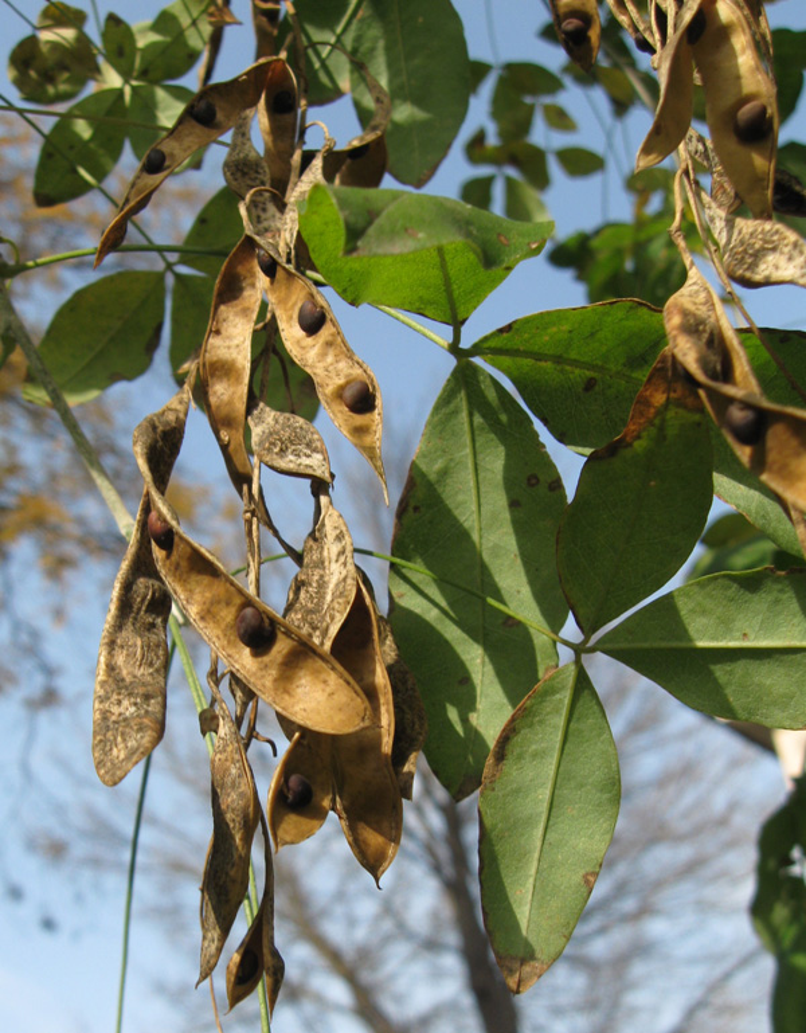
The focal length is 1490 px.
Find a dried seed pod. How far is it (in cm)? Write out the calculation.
Pixel: (226, 840)
Opposite edges: (196, 985), (223, 703)
Size in pixels = sqrt((223 - 196)**2 + (985 - 703)**2) = 283 px
True size ~ 3.7 cm
Distance from the camera = focal length * true size / size in pixels = 1490 * 3.7 / 283 = 19.5 cm
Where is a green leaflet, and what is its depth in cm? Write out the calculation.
Pixel: (482, 551)
Opposite edges: (466, 793), (482, 370)
Size in pixels = sqrt((482 - 466)**2 + (793 - 370)**2) = 423 px
True size ~ 6.7 cm
Distance from the camera = focal length * true size / size in pixels = 1490 * 6.7 / 423 = 23.6 cm
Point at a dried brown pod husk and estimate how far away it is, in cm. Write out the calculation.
Pixel: (130, 662)
Opposite edges: (114, 783), (147, 493)
Size in pixels = sqrt((147 - 114)**2 + (783 - 493)**2) = 292 px
True size ~ 4.0 cm
Distance from the camera = focal length * true size / size in pixels = 1490 * 4.0 / 292 = 20.4 cm
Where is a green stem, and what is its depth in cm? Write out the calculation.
Pixel: (474, 594)
Opposite edges: (356, 548), (576, 645)
Size in pixels = sqrt((576 - 356)**2 + (645 - 548)**2) = 240 px
True size ~ 3.7 cm
Distance from the camera = focal length * true size / size in pixels = 1490 * 3.7 / 240 = 23.0 cm
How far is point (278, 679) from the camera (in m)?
0.192
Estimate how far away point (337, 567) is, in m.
0.203
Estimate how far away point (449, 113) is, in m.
0.300
